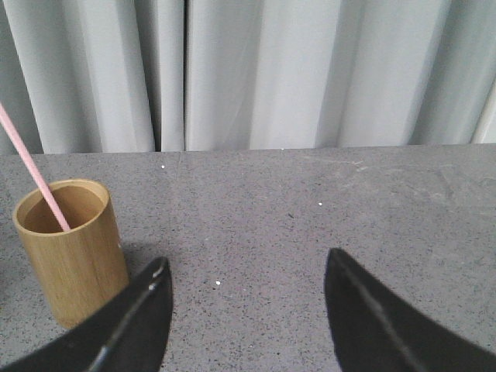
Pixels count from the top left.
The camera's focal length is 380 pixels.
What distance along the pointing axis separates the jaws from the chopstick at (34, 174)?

0.230 m

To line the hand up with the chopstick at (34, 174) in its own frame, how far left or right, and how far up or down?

left: 0.197 m, down: 0.050 m

